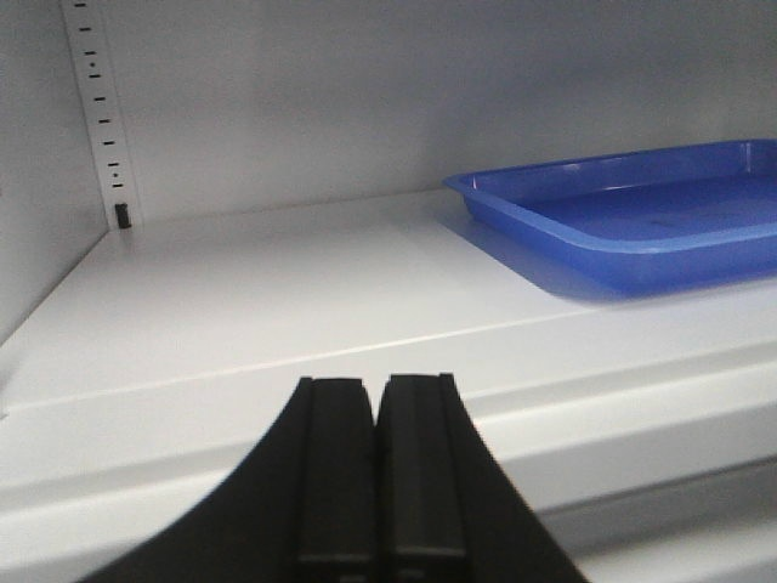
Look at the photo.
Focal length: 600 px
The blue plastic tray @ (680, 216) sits 0.453 meters from the camera.
